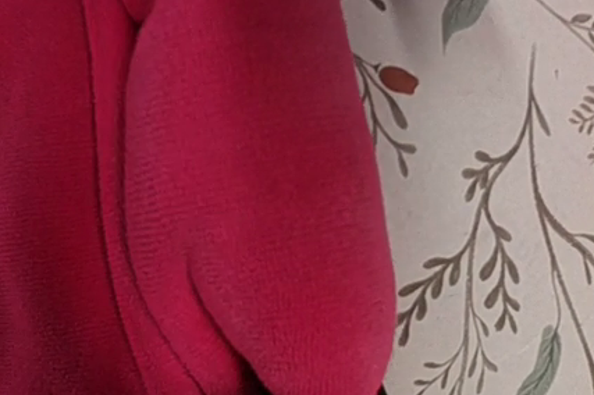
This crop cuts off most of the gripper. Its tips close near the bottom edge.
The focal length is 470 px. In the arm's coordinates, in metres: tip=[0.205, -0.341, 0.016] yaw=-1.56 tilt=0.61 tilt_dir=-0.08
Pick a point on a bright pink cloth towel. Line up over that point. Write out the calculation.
Bright pink cloth towel: pixel (132, 219)
Going straight down, the gripper lands at: (323, 383)
Offset right in the image ≈ -0.038 m
Offset up in the image ≈ 0.035 m
Image right, in the arm's axes = (cos(yaw), sin(yaw)) = (cos(-1.56), sin(-1.56)) = (0.011, -1.000)
Image up, in the arm's axes = (-sin(yaw), cos(yaw)) = (1.000, 0.011)
Move = offset right * image right + offset up * image up = -0.038 * (0.011, -1.000) + 0.035 * (1.000, 0.011) = (0.035, 0.038) m
Target = tip + move = (0.205, -0.341) + (0.035, 0.038) = (0.240, -0.303) m
Distance to move = sqrt(0.035^2 + 0.038^2) = 0.052 m
Lined up already (within 0.02 m)? 0.052 >= 0.02, so no
